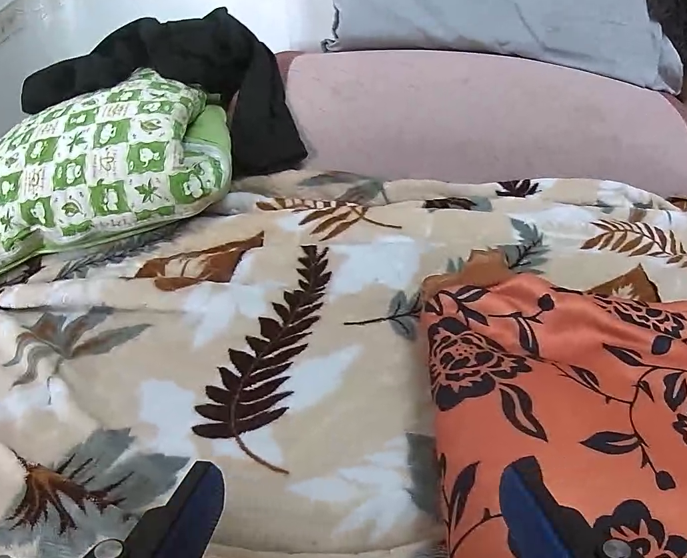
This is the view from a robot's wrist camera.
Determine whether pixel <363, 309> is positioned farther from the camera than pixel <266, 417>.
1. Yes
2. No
1.
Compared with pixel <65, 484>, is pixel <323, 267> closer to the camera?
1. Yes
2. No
2.
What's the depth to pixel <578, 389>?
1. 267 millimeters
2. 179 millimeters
2.
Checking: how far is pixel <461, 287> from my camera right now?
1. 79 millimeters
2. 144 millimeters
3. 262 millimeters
3.
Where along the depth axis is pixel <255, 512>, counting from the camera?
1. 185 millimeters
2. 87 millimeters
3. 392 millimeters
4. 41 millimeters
1.
